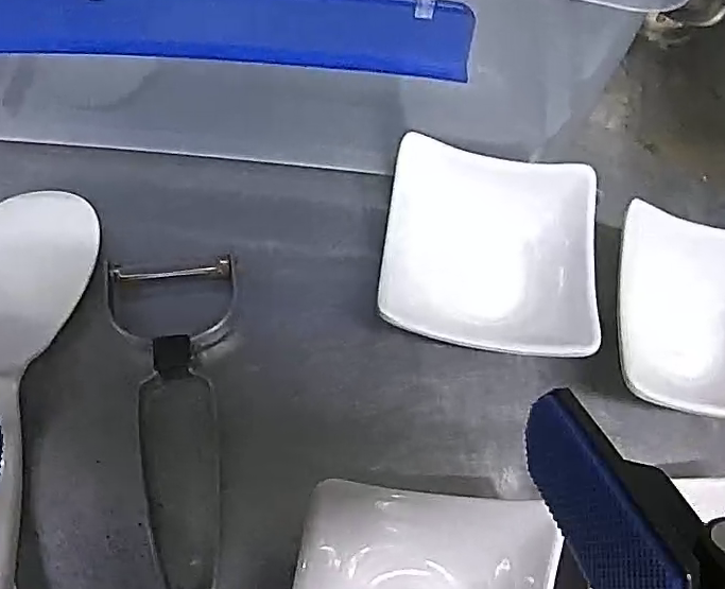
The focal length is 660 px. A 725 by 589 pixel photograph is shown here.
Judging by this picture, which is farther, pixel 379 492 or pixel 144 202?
pixel 144 202

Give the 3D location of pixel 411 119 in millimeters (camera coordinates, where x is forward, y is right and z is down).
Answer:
(249, 20, -67)

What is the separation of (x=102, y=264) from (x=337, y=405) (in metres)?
0.116

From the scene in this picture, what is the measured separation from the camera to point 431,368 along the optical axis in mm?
259

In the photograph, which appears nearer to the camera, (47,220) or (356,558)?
(356,558)

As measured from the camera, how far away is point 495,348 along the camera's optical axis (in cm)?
24.1

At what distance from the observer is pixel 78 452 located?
0.228 metres

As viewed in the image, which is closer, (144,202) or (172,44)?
(172,44)

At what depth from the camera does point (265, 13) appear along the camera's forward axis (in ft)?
0.607

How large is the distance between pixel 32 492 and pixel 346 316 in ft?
0.469

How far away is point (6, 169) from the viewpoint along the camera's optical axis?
0.927ft

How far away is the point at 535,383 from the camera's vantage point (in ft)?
0.849

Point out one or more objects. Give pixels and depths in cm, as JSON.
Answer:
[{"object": "pale rice paddle", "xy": [14, 314], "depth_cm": 24.4}, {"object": "dark handle", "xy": [178, 431], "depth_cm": 22.8}]

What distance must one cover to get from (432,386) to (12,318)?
0.568 feet

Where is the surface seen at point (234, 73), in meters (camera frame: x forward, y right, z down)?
(0.226, -0.046, -0.081)

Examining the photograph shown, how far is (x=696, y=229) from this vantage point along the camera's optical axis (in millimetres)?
258

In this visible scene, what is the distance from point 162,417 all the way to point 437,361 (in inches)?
4.26

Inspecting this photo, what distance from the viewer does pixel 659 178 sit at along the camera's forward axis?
30.9 cm
